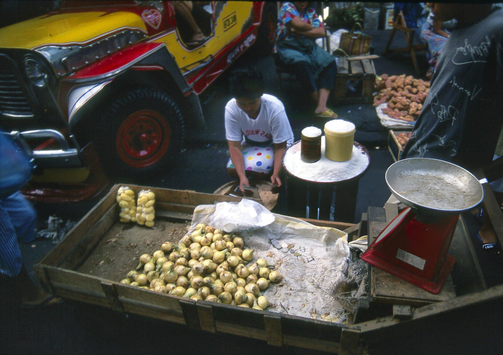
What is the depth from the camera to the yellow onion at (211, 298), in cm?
221.9
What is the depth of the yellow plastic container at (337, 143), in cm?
242.4
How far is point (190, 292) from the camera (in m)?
2.260
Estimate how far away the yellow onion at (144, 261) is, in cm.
259.8
